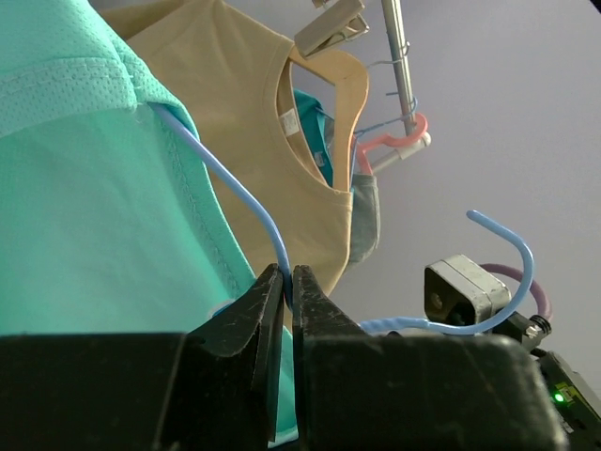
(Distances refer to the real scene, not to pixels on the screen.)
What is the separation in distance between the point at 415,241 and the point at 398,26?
0.397m

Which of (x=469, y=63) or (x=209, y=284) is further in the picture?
(x=469, y=63)

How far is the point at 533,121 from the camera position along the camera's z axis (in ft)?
2.220

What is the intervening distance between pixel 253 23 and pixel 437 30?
0.442 m

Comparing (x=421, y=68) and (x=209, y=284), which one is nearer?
(x=209, y=284)

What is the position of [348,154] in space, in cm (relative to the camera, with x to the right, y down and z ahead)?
(5.7, -9.5, 45.8)

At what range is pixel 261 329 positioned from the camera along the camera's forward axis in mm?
82

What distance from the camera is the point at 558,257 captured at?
0.646 metres

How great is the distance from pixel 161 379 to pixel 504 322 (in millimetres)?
190

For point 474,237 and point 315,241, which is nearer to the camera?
point 315,241

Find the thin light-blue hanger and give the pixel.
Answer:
(251,200)

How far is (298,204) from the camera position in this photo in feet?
1.502

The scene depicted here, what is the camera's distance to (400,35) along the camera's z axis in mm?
443

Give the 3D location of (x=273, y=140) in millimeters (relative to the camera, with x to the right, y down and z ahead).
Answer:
(-38, -115, 468)

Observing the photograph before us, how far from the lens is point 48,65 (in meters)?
0.101

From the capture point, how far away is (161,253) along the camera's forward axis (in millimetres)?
152

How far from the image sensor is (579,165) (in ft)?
2.134

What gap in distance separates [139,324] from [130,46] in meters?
0.469
